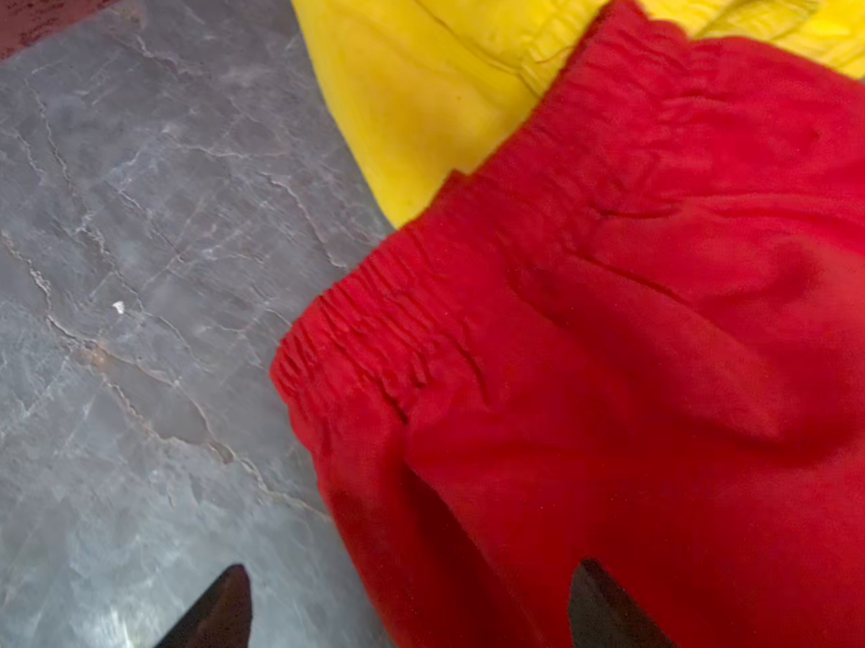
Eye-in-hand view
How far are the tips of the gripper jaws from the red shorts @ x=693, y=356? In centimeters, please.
10.8 centimeters
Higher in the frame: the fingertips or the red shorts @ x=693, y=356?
the red shorts @ x=693, y=356
